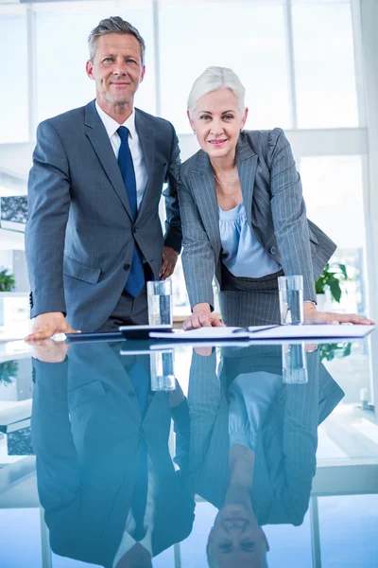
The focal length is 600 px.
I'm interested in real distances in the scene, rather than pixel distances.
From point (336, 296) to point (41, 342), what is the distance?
15.3 feet

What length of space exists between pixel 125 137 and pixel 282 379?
1.50 m

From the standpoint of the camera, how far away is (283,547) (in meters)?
0.23

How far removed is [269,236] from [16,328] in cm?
360

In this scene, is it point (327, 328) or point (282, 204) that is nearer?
point (327, 328)

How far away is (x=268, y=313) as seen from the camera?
202 cm

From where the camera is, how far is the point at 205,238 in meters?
1.82

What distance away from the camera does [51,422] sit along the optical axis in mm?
455

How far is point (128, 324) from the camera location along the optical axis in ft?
6.20

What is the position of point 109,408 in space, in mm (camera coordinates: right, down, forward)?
(-65, 101, 485)

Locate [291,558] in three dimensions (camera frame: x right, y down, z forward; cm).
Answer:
(4, 10, 22)

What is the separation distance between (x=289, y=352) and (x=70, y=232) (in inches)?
46.9

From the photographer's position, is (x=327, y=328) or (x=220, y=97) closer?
(x=327, y=328)

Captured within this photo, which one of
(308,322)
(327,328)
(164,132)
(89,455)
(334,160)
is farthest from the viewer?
(334,160)

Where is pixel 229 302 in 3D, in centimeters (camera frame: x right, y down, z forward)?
(14, 6, 208)

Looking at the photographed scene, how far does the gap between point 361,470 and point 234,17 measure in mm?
7449

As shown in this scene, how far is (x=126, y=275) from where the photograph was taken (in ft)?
5.92

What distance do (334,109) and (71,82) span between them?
10.2 feet

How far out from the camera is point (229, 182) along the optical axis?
6.22 ft

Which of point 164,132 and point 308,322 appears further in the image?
point 164,132

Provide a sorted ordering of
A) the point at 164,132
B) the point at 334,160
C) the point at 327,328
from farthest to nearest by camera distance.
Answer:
the point at 334,160, the point at 164,132, the point at 327,328

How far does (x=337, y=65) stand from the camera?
7082mm

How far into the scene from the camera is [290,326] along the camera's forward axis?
1.43m
